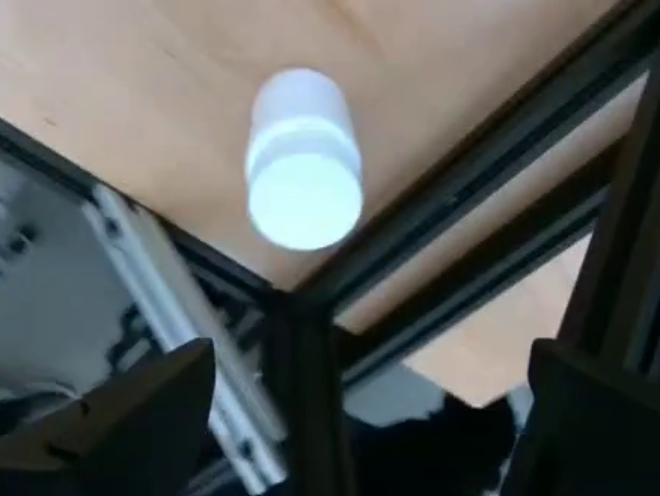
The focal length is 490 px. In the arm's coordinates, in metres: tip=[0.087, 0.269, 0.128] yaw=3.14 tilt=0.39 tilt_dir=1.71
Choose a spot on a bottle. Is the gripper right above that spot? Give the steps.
Bottle: at (303, 157)
Spot straight below the gripper: (343, 188)
Error right in the picture ≈ -0.012 m
Error up in the picture ≈ 0.010 m
Picture right, in the arm's axes = (cos(yaw), sin(yaw)) = (cos(3.14), sin(3.14)) = (-1.000, 0.002)
Picture up, in the arm's axes = (-sin(yaw), cos(yaw)) = (-0.002, -1.000)
Move = error right · picture right + error up · picture up = -0.012 · (-1.000, 0.002) + 0.010 · (-0.002, -1.000) = (0.012, -0.010) m
New position = tip + move = (0.087, 0.269) + (0.012, -0.010) = (0.099, 0.259) m
Distance to move = √(0.012² + (-0.010)²) = 0.016 m
Lined up (within 0.02 m)? 0.016 < 0.02, so yes
